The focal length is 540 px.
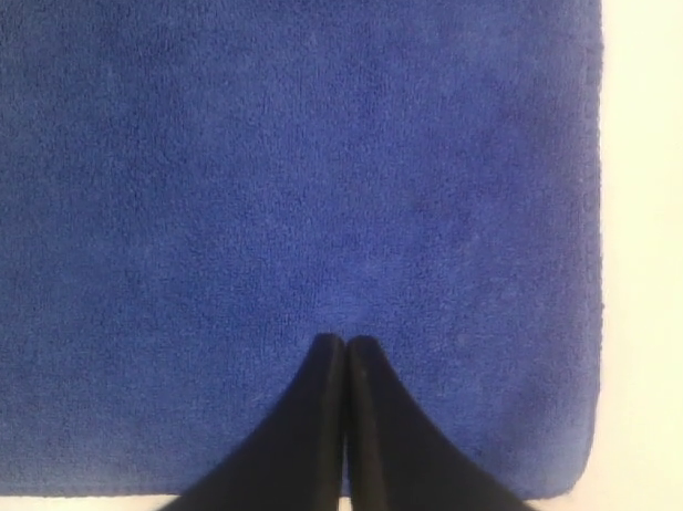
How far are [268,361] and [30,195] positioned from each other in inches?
3.74

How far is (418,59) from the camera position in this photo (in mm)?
166

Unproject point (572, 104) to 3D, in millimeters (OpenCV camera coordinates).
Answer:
(71, -46, 165)

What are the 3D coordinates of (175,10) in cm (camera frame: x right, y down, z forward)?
(-5.1, -7.6, 16.8)

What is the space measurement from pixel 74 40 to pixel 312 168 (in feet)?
0.28

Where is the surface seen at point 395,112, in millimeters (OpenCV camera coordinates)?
(17, -45, 169)

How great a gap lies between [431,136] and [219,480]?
0.420ft

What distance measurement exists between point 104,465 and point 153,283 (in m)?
0.07

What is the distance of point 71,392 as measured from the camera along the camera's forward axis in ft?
0.63

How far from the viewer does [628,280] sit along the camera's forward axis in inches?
7.09

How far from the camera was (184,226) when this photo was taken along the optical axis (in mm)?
180

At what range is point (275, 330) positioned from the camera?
0.18 metres

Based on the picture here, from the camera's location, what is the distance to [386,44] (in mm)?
166

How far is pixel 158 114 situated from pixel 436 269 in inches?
4.02

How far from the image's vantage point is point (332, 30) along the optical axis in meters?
0.17

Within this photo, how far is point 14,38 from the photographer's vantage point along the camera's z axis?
171mm

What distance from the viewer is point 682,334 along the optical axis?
180 millimetres

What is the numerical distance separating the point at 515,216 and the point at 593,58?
52 mm
